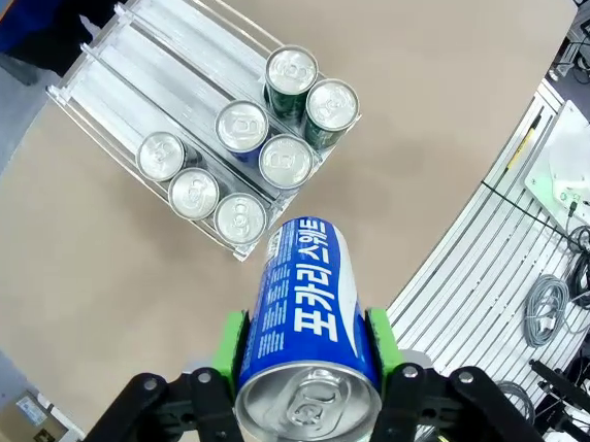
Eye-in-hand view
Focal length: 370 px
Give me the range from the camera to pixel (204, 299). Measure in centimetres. 48.6
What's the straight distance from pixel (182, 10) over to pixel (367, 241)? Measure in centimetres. 42.4
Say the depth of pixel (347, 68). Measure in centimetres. 47.8
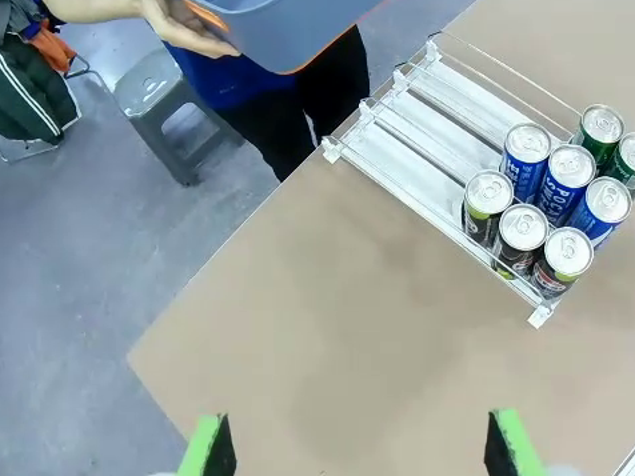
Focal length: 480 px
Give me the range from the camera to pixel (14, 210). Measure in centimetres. 213.2
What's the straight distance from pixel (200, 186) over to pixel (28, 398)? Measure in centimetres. 119.5
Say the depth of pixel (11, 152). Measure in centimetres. 227.0
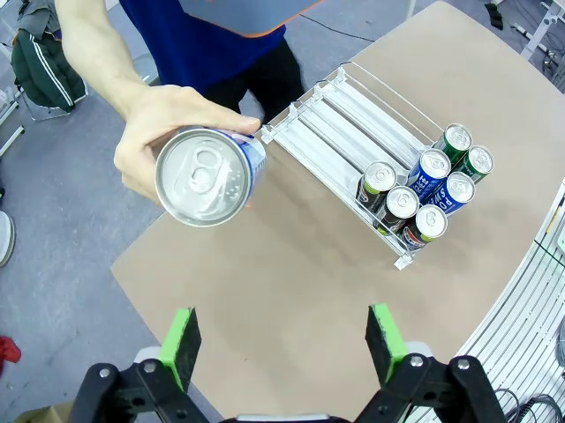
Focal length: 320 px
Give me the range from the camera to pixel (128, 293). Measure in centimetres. 57.5
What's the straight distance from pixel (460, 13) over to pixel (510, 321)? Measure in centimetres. 88.2
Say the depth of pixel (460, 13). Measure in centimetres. 72.0
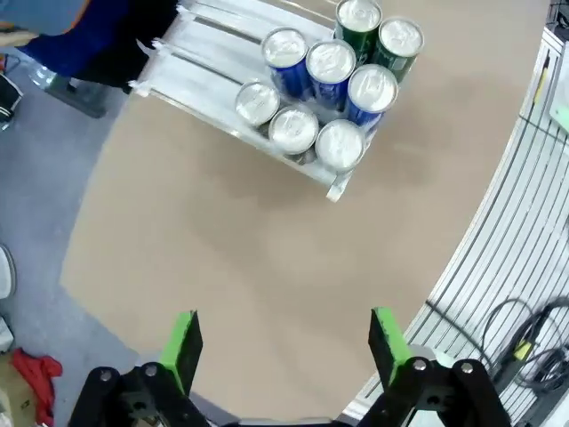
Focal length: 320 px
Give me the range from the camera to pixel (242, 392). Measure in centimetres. 49.6
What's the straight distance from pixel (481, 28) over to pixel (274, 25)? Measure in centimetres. 35.1
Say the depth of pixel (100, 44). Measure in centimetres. 52.1
